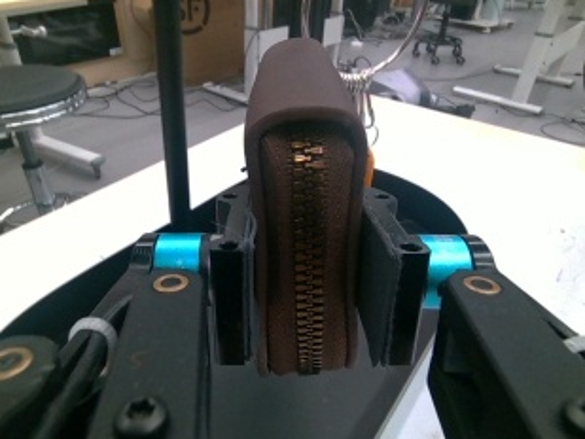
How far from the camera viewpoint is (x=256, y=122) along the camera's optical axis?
83mm

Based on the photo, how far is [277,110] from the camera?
0.082 metres

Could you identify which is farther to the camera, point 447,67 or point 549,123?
point 447,67

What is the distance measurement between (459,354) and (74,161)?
5.607ft

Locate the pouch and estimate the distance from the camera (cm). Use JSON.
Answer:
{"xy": [305, 180], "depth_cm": 8.6}

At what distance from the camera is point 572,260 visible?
0.945 ft

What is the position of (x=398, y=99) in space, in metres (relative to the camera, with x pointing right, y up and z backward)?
(0.442, 0.506, -1.752)

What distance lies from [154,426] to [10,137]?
6.671 ft

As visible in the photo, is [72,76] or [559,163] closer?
[559,163]

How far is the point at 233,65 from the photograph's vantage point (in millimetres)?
2486

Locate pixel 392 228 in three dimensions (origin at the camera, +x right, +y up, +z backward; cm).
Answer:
(2.2, -0.2, -9.0)

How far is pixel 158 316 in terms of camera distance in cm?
6.3

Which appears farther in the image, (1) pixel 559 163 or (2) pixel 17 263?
(1) pixel 559 163

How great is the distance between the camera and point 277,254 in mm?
91

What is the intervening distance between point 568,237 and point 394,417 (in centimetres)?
21.1

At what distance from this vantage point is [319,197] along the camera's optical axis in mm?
87

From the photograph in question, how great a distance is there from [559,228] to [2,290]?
15.08 inches

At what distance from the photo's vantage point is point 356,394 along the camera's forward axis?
19.2 cm
